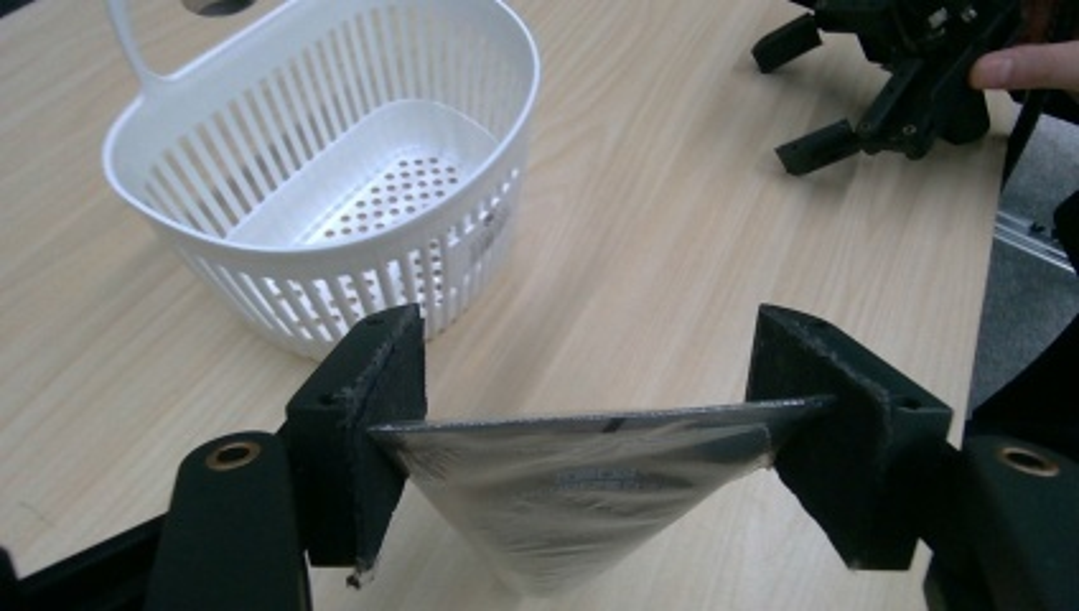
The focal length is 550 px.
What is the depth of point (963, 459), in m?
0.064
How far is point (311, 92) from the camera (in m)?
0.250
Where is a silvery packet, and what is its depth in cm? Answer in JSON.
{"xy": [578, 490], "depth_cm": 7.8}
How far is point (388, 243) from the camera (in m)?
0.174
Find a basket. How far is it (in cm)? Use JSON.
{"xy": [324, 164], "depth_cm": 27.7}
